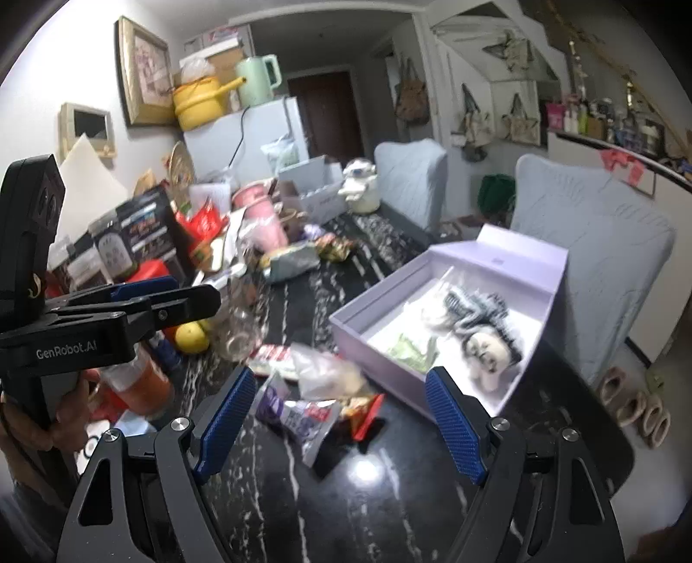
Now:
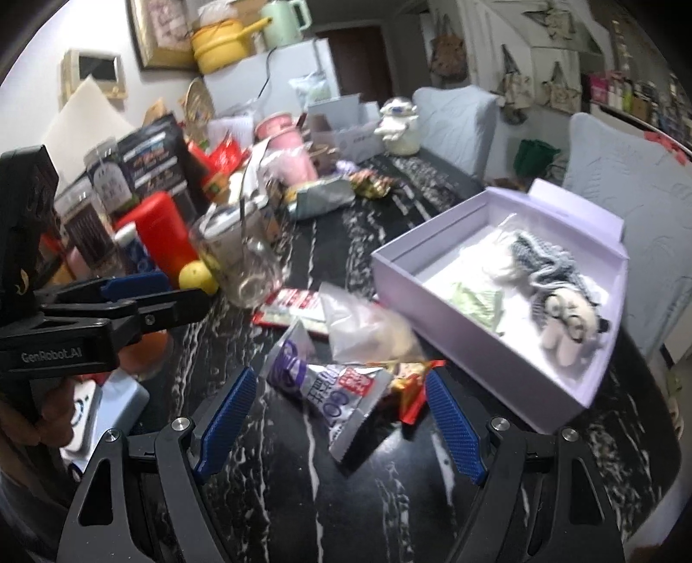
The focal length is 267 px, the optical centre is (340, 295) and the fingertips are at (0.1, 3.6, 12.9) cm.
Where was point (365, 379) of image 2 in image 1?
[324, 409]
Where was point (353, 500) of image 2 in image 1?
[324, 498]
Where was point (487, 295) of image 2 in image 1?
[423, 342]
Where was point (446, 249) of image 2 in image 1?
[393, 306]
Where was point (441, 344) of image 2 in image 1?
[385, 382]
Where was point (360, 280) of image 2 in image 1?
[324, 336]
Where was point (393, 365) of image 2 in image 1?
[346, 399]
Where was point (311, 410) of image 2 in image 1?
[289, 436]
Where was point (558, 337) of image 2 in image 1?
[478, 369]
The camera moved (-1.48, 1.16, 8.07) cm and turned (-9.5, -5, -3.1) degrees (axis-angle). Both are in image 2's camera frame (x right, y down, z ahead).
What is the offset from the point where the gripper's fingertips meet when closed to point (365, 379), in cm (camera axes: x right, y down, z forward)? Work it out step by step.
Same point in image 1: (324, 409)
Lens distortion: too large to triangulate
Depth: about 16.5 cm
Right of the camera = (x - centre x) * depth / focal length = (365 - 340) * 16.5 / 267 = 1.5 cm
Down from the camera = (y - centre y) * depth / focal length = (379 - 295) * 16.5 / 267 = 5.2 cm
From the fingertips = (right, down, depth) - fingertips = (1.5, 5.2, 16.5) - (0.1, 3.6, 12.9) = (1.4, 1.6, 3.6) cm
Would the fingertips close on that exact spot? no
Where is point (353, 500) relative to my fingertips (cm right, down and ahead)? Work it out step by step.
Same point in image 1: (324, 498)
Lens distortion: too large to triangulate
Depth: about 14.8 cm
Right of the camera: about 0.9 cm
Down from the camera: about 14.4 cm
From the fingertips = (right, down, depth) - fingertips = (0.9, 14.4, 14.8) - (0.1, 3.6, 12.9) = (0.8, 10.8, 1.9) cm
Would the fingertips close on that exact spot? no
